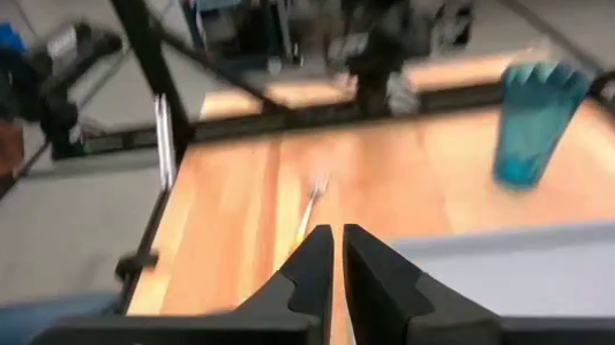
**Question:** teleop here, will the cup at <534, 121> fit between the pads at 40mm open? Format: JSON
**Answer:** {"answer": false}

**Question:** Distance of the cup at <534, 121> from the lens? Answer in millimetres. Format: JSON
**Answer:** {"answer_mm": 445}

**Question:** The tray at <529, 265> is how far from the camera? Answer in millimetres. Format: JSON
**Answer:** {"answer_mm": 417}

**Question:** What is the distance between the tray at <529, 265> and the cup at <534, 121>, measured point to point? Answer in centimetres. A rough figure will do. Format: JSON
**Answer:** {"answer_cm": 17}

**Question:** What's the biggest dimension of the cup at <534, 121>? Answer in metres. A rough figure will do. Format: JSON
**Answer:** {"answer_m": 0.16}

